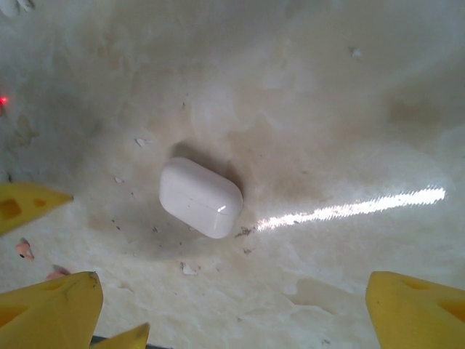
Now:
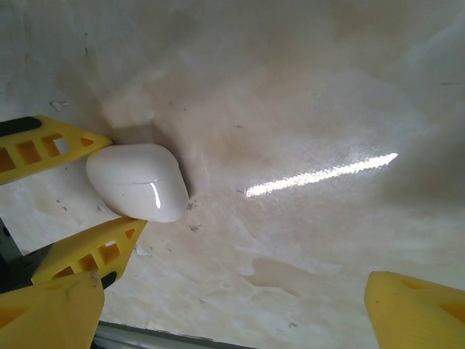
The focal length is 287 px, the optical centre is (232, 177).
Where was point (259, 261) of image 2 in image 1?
[303, 282]
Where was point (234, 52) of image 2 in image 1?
[310, 120]
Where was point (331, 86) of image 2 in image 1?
[382, 150]
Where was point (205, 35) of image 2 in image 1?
[289, 107]
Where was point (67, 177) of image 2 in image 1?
[131, 201]
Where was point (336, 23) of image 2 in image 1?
[390, 111]
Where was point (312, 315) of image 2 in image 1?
[345, 332]
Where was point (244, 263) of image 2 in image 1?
[289, 283]
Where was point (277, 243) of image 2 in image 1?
[323, 266]
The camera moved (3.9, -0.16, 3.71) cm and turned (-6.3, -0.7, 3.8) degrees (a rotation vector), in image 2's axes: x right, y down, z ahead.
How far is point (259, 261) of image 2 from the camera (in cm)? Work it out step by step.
Match in image 1: (303, 282)
Lens distortion: small
Without the rotation = (303, 282) rotated by (6.3, 0.7, -3.8) degrees = (310, 243)
Shift in x = 310 − 259 = 51 px
Pixels from centre = 310 − 232 = 78 px
Depth = (focal length × move right − pixels from centre × move ahead) ÷ shift = (287 × 3.9 − 78 × 3.71) ÷ 51 = (1119.3 − 289.38) ÷ 51 = 829.92 ÷ 51 = 16.3 cm
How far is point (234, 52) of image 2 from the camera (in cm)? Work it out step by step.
Match in image 1: (310, 120)
Lens distortion: small
Without the rotation = (310, 120) rotated by (6.3, 0.7, -3.8) degrees = (311, 81)
Shift in x = 311 − 234 = 77 px
Pixels from centre = 311 − 232 = 79 px
Depth = (focal length × move right − pixels from centre × move ahead) ÷ shift = (287 × 3.9 − 79 × 3.71) ÷ 77 = (1119.3 − 293.09) ÷ 77 = 826.21 ÷ 77 = 10.7 cm
